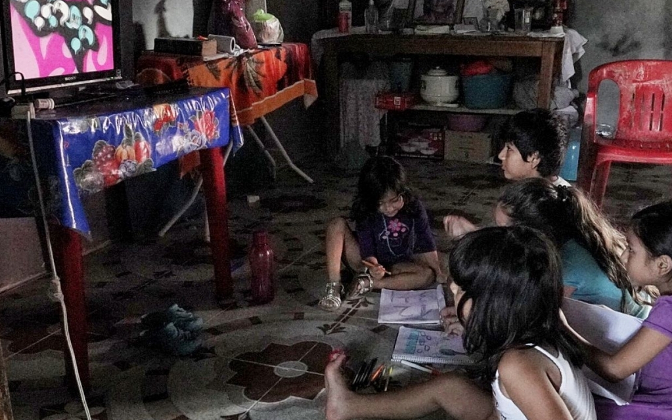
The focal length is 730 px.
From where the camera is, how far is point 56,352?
2.04 meters

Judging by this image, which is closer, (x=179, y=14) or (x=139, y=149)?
(x=139, y=149)

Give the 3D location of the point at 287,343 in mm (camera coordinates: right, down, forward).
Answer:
(-138, 382, 2081)

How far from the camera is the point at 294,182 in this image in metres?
4.03

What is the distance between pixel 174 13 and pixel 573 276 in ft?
7.32

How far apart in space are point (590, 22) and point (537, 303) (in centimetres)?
385

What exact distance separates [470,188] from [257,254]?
181 centimetres

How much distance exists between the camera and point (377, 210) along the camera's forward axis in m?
2.34

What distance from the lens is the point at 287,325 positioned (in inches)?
86.7

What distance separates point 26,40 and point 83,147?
1.30ft

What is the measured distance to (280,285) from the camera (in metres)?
2.53

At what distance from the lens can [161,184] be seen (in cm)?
319

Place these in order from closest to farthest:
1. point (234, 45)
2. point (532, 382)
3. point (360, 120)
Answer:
1. point (532, 382)
2. point (234, 45)
3. point (360, 120)

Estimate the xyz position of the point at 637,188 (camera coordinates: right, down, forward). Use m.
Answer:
(1.62, -0.12, 3.86)

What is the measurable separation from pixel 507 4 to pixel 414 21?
1.80 ft

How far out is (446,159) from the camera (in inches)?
179

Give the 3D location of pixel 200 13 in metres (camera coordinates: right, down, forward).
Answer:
(-0.58, -0.85, 3.27)

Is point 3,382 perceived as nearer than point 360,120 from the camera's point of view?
Yes

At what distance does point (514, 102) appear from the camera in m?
4.40

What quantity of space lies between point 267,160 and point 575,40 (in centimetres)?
197

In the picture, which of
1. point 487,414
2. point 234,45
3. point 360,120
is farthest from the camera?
point 360,120

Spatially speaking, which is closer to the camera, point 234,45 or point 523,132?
point 523,132

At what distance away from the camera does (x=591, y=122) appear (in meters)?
3.00
